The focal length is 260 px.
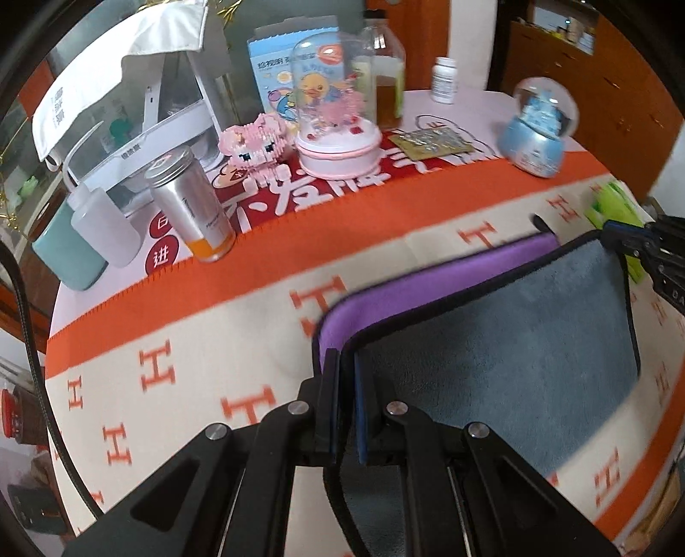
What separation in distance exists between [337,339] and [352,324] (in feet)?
0.05

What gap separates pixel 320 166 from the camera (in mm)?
280

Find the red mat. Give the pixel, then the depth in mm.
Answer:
[342, 181], 293 mm

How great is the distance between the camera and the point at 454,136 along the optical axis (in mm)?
335

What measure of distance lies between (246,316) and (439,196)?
0.774 ft

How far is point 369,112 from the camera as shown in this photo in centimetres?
27.8

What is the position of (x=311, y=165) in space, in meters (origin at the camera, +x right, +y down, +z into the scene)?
(-0.036, -0.148, 0.286)

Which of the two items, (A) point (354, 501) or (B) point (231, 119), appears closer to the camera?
(A) point (354, 501)

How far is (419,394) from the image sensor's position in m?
0.14

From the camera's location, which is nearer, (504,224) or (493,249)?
(493,249)

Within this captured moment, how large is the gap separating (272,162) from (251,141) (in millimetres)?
41

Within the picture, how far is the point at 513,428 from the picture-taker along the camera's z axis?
0.12 metres

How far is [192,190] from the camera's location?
0.19 m

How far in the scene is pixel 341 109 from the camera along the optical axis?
0.25 meters

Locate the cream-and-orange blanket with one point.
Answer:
[180,338]

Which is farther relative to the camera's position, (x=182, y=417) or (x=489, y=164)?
(x=489, y=164)

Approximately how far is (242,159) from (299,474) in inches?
12.40

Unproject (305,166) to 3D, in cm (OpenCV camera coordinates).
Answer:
(-4.3, -15.1, 29.6)

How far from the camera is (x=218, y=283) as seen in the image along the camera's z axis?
236 mm
